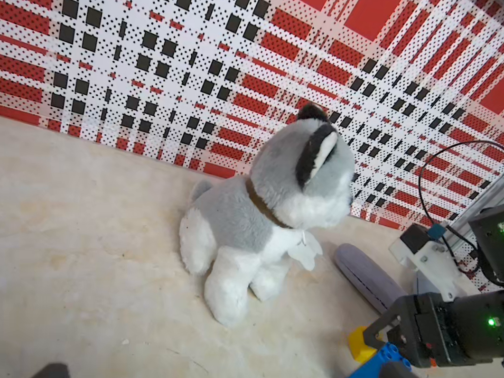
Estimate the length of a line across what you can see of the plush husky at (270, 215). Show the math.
True size: about 22.3 cm
Opposite edges: (190, 274), (353, 155)
Size in pixels = sqrt((353 - 190)^2 + (274 - 155)^2) = 202 px
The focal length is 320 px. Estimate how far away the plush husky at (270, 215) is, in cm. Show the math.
Depth = focal length * true size / size in pixels = 320 * 22.3 / 202 = 35.3 cm
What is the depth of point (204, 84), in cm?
53.4
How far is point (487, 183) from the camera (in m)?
0.788
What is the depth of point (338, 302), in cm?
48.8
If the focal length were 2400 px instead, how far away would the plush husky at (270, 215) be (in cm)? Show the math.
Depth = focal length * true size / size in pixels = 2400 * 22.3 / 202 = 265.0 cm
